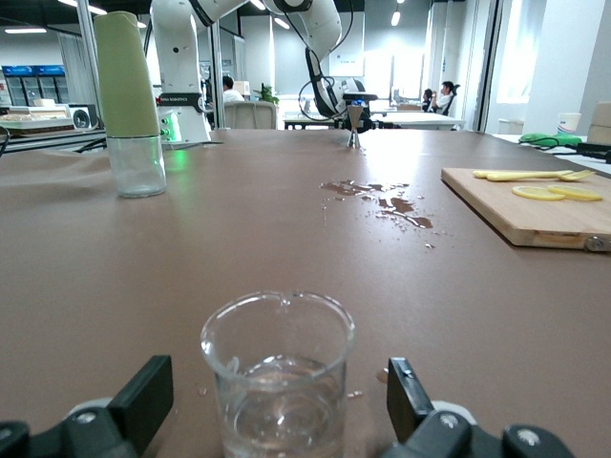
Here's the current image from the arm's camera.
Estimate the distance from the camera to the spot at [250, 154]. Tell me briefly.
0.938 m, roughly.
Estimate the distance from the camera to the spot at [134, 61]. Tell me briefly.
0.478 m, roughly.
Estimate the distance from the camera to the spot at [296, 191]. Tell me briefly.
0.553 m, roughly.
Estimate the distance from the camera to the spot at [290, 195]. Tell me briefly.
0.534 m, roughly.
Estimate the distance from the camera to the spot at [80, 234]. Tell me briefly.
0.375 m, roughly.
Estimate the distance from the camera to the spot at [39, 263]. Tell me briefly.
0.307 m, roughly.
